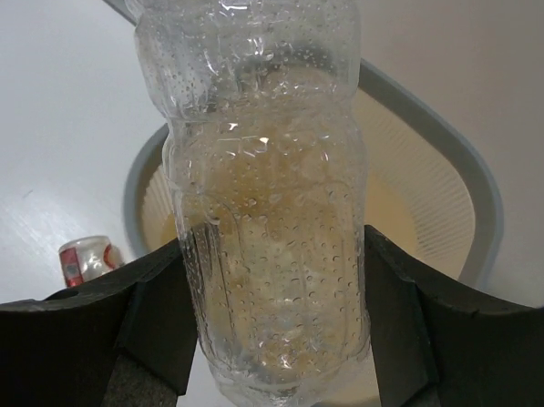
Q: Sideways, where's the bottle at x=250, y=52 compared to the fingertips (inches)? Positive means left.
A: 0.4
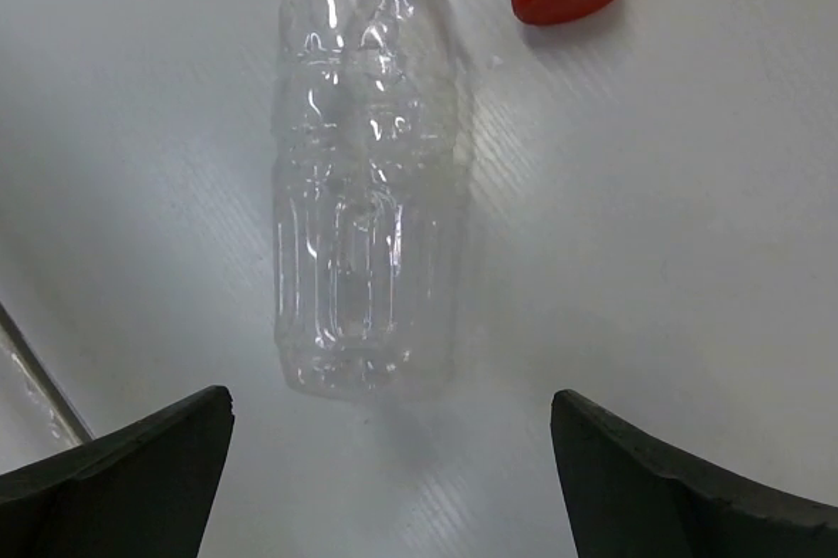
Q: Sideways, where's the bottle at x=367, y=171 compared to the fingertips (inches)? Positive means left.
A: 0.6
